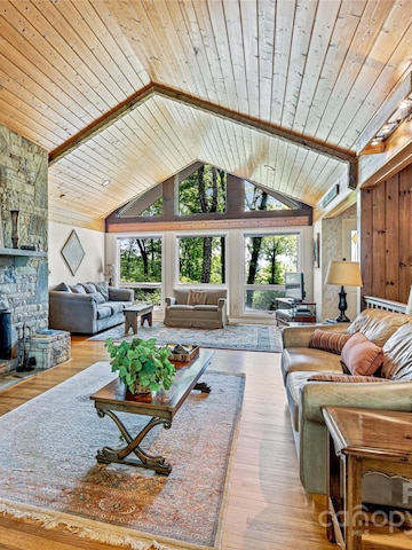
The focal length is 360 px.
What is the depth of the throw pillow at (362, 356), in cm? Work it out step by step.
Edges: (343, 344), (377, 370)
Real span ≈ 29.0 cm
Span in the image = √((377 − 343)² + (370 − 344)²) = 43 px
Depth = focal length × real span / span in the image = 360 × 29.0 / 43 = 242.8 cm
